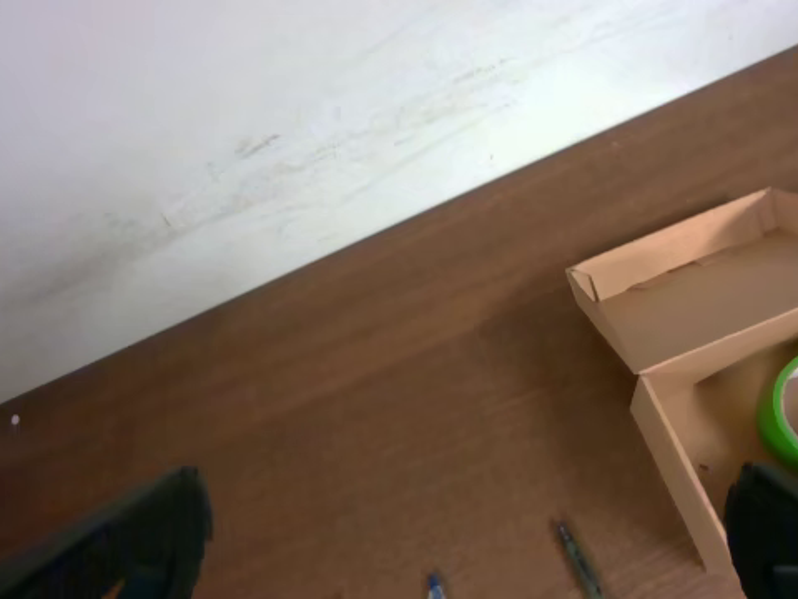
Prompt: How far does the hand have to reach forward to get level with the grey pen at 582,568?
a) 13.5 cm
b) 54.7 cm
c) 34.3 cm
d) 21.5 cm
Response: d

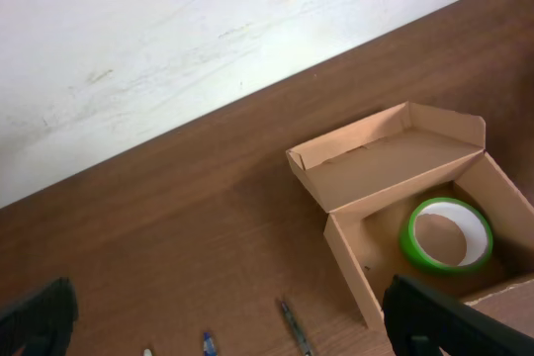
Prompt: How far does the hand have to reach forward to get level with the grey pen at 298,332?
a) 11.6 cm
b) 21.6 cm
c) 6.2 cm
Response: b

